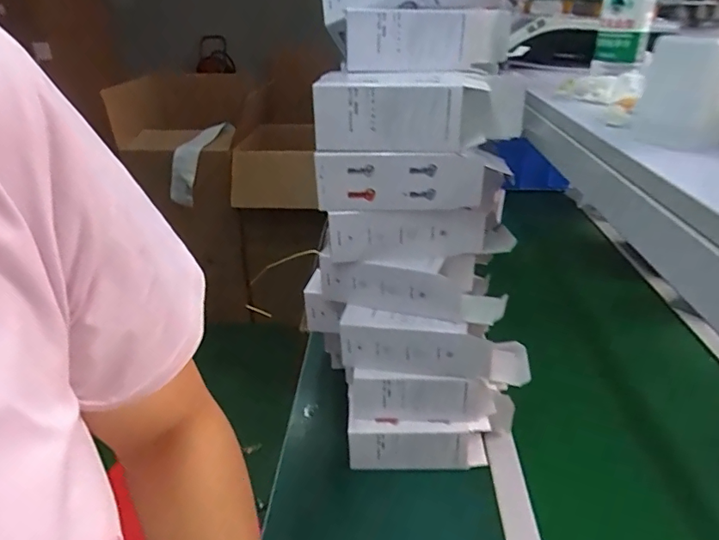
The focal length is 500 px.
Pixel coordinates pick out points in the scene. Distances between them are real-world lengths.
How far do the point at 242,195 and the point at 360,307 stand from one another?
2050 millimetres

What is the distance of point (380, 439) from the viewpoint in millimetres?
684

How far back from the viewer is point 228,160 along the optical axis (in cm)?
189.0

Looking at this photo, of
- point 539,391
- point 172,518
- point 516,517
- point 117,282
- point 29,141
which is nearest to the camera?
point 29,141

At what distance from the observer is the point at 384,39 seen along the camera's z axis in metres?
0.64

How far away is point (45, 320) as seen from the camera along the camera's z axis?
19.9 cm

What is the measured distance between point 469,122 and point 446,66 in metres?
0.09

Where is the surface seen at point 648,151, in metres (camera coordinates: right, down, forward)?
(0.256, -0.104, 0.441)

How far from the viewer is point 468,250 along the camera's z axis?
2.151ft

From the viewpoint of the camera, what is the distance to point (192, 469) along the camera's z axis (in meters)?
0.33

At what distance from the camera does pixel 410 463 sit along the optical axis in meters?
0.69

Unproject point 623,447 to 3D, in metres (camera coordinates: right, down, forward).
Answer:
(0.409, 0.275, 0.774)

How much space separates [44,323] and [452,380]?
53.0 cm

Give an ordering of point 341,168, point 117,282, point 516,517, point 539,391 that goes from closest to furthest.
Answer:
1. point 117,282
2. point 341,168
3. point 516,517
4. point 539,391

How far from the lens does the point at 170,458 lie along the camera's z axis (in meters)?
0.33

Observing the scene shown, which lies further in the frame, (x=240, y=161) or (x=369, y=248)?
(x=240, y=161)

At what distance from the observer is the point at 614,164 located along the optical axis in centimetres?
40.6

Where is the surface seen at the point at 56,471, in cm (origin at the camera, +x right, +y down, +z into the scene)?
(-11.2, 7.5, 18.5)

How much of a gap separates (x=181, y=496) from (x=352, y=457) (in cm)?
40.1

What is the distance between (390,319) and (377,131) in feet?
0.84

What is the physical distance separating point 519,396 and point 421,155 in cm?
52.5

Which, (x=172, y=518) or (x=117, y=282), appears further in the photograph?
(x=172, y=518)

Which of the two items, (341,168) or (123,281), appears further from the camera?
(341,168)
